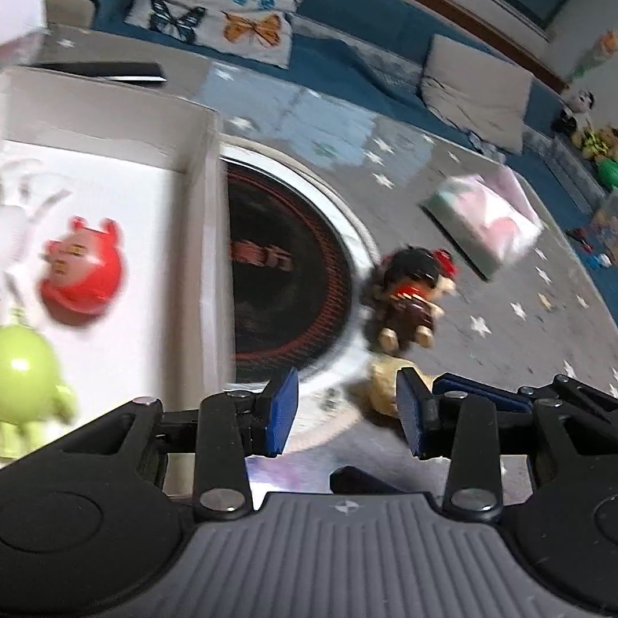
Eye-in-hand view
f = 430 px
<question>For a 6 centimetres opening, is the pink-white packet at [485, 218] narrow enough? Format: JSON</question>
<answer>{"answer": false}</answer>
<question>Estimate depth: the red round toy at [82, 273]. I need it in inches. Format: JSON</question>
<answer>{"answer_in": 7.8}</answer>
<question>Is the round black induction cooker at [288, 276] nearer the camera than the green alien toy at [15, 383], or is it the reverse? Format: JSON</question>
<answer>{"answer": "green alien toy"}</answer>
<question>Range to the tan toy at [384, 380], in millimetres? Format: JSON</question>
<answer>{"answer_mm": 283}</answer>
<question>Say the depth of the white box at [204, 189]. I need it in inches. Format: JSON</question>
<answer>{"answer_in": 10.3}</answer>
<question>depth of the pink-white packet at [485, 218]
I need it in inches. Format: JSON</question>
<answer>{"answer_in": 18.6}</answer>
